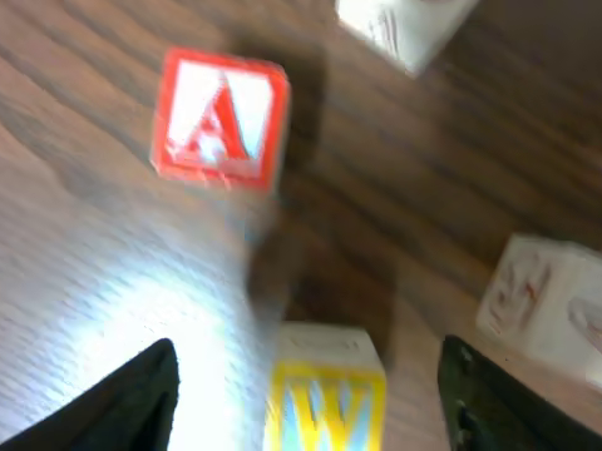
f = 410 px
<question>What depth would a depth sensor at the camera report for the pale cube @ x=573, y=312 (cm)?</question>
<answer>10.3</answer>
<question>Work out how far pixel x=258, y=181 is from the camera's viewpoint. Use cm.</question>
<answer>9.9</answer>
<question>Depth reading at the yellow block @ x=327, y=395 (cm)?</question>
<answer>10.4</answer>
